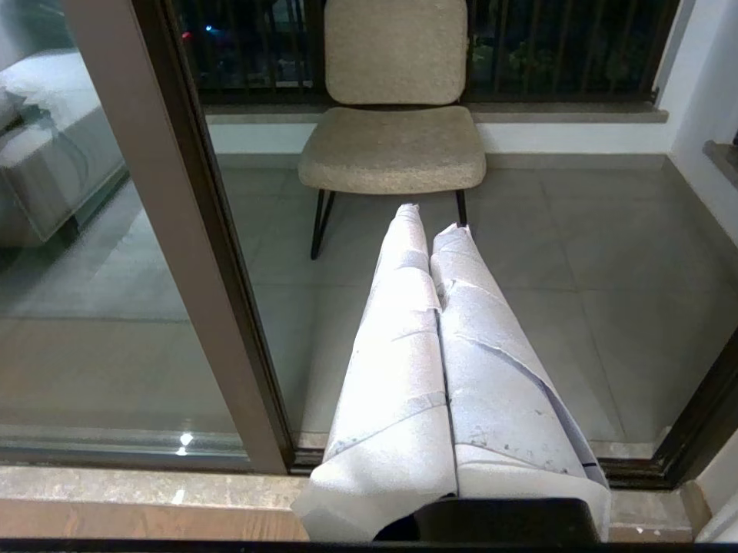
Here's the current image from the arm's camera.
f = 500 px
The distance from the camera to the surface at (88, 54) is 0.595 m.
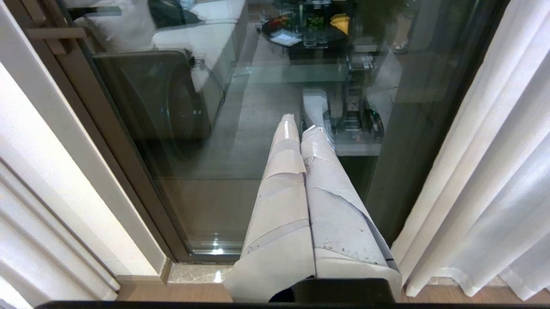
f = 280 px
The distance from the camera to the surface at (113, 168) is 0.862 m.
